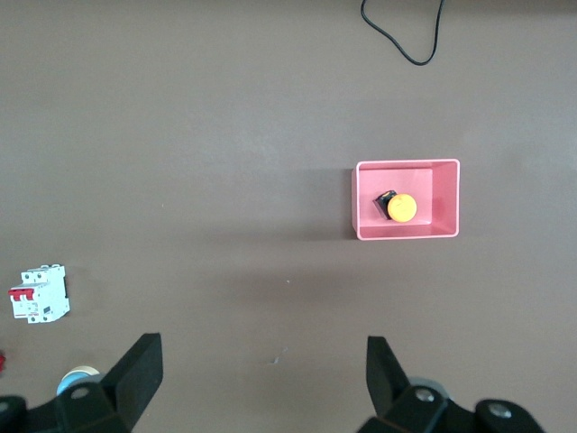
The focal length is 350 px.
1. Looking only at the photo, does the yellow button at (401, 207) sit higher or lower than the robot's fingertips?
Higher
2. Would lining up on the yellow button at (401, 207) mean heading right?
Yes
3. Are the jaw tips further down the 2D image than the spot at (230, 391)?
No
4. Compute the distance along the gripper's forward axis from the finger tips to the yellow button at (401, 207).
31.3 centimetres
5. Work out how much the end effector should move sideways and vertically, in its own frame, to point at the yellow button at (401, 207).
Right: 16.4 centimetres and up: 3.7 centimetres
